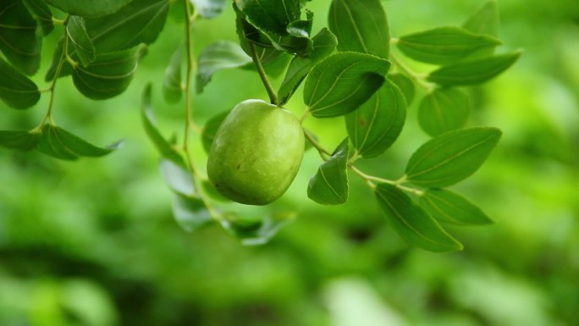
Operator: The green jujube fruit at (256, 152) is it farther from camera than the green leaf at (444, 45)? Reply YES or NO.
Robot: NO.
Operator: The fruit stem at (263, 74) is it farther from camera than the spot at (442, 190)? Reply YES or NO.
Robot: NO.
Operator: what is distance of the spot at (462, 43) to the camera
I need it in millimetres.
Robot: It's about 444 mm away.
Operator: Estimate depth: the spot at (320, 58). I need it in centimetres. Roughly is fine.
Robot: Its depth is about 35 cm.
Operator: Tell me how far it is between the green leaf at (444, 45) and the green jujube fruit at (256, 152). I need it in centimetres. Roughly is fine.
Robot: Around 13 cm, point to point.
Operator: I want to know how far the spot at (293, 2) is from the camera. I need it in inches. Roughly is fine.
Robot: Maybe 14 in.
